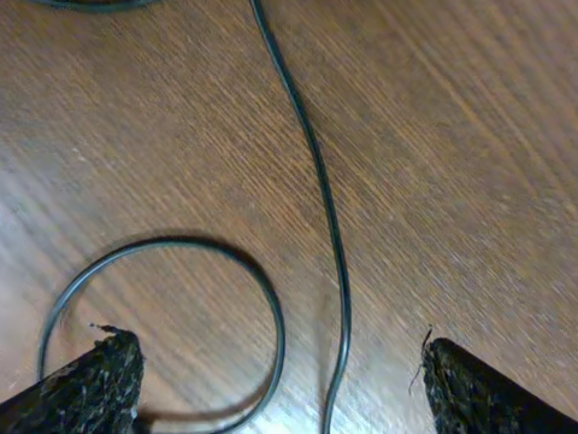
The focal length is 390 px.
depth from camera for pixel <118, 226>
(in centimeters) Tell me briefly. Seen from the camera, pixel <118, 226> lies at a depth of 15.4 centimeters.
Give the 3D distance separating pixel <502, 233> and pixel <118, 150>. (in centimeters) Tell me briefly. Taking depth into account, pixel <502, 233> and pixel <118, 150> are 15.4 centimeters apart.
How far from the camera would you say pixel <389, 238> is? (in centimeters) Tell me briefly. The depth of pixel <389, 238> is 15.6 centimeters.
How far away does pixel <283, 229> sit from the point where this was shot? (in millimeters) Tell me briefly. The camera sees pixel <283, 229> at a depth of 155 millimeters.
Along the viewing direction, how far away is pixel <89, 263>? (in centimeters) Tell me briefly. From the lens, pixel <89, 263> is about 15.6 centimeters away.
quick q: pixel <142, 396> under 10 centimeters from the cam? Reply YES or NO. NO
